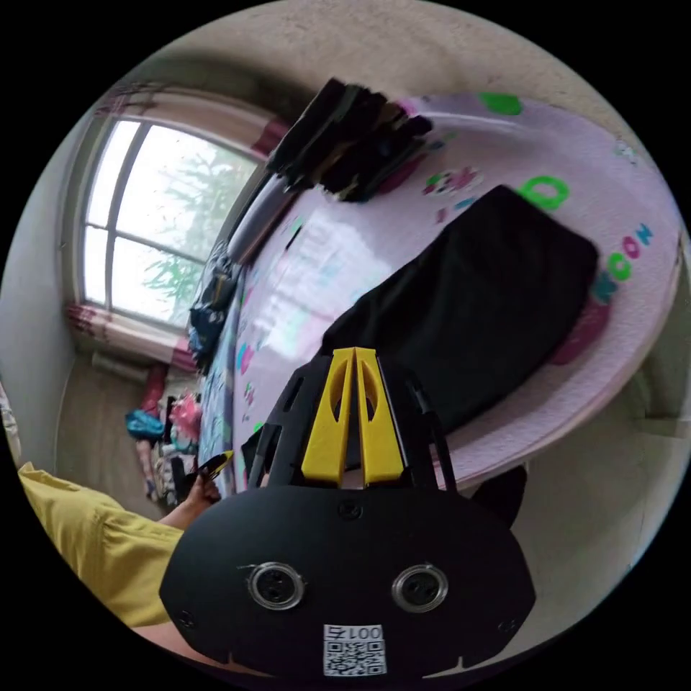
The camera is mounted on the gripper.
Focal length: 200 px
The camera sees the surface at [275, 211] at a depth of 1.128 m.
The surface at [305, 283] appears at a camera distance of 0.583 m.
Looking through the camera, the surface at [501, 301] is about 0.184 m away.
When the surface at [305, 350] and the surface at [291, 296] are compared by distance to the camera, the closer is the surface at [305, 350].
